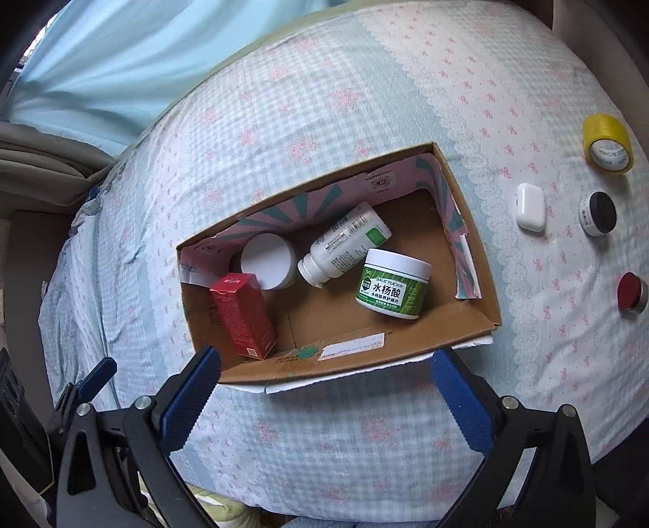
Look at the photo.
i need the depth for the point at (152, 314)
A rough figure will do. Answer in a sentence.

As far as I can tell, the point at (152, 314) is 43 cm from the camera.

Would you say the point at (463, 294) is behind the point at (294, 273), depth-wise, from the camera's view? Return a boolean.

false

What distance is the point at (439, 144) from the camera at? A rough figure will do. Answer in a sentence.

The point at (439, 144) lies at roughly 26 cm from the camera.

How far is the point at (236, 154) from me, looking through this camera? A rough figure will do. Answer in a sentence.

Looking through the camera, the point at (236, 154) is about 36 cm away.

